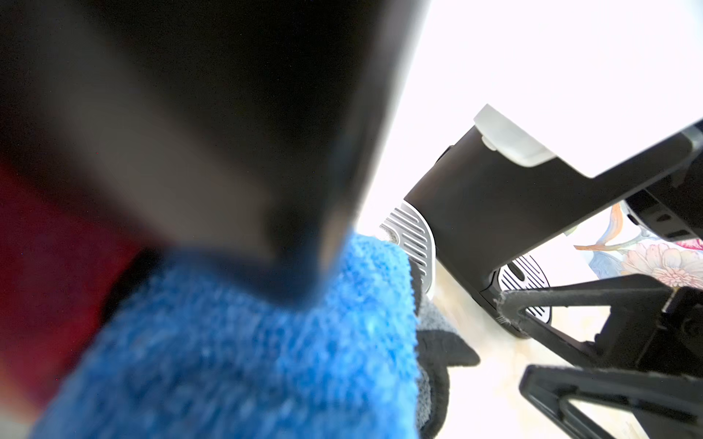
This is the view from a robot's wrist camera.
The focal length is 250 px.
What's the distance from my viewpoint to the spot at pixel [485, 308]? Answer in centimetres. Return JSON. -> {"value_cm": 26}
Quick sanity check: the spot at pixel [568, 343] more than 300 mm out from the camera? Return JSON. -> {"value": false}
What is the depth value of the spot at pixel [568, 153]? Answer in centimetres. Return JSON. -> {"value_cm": 10}
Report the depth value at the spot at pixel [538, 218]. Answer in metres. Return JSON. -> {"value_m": 0.20}
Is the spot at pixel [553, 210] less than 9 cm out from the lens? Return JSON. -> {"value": false}
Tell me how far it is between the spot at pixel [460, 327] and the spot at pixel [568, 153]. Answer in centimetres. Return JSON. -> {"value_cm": 18}
